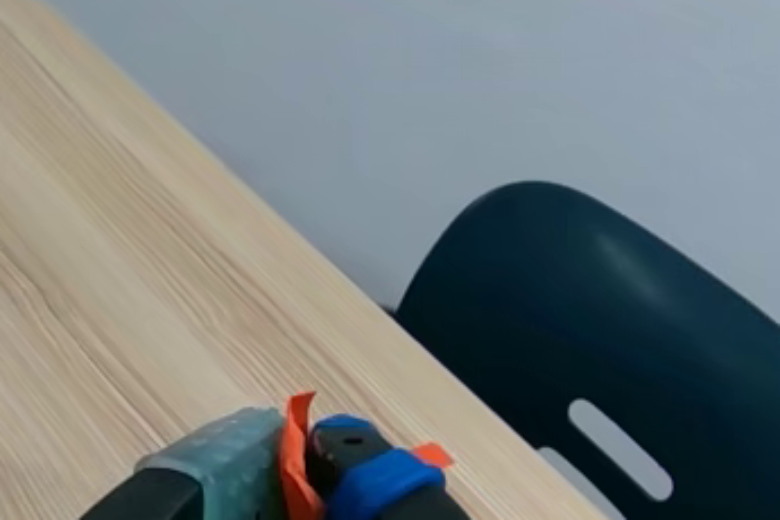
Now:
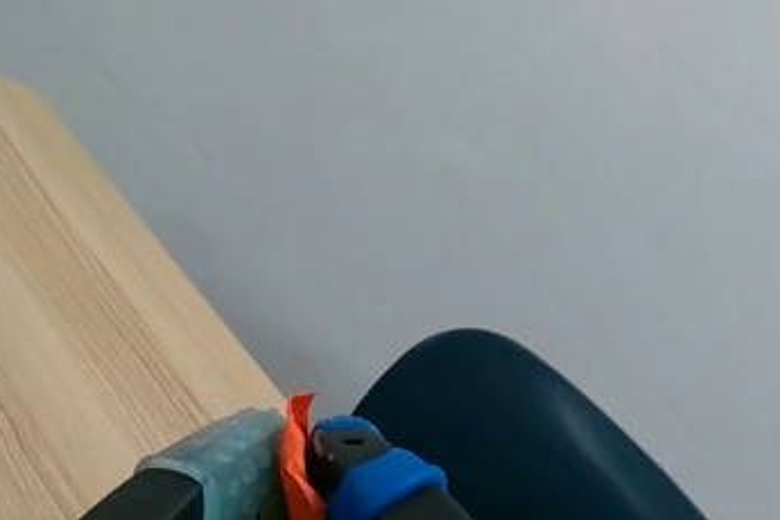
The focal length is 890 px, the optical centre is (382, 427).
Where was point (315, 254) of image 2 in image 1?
[349, 160]
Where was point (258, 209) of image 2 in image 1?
[285, 117]
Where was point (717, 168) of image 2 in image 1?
[773, 9]
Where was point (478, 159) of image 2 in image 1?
[511, 32]
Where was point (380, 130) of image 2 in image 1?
[405, 12]
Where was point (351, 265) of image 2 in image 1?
[388, 168]
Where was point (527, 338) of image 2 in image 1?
hidden
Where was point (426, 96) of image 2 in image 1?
out of view
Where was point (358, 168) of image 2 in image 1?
[385, 58]
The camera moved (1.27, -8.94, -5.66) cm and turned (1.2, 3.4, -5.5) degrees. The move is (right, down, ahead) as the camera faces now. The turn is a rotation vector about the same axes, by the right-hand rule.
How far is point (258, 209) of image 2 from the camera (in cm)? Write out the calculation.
In image 1: (285, 117)
Lens distortion: small
Without the rotation = (285, 117) rotated by (-1.2, -3.4, 5.5) degrees = (262, 125)
Parallax in y = 125 - 209 = -84 px
Pixels from centre = 125 - 427 = -302 px
Depth = (focal length · move down - pixels from centre · move ahead) / parallax = (890 · (-8.94) - (-302) · (-5.66)) / (-84) = (-7956.6 - 1709.32) / (-84) = -9665.92 / (-84) = 115.1 cm
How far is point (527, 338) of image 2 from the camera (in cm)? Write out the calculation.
In image 1: hidden, so can't triangulate
Estimated depth ≈ 121.0 cm
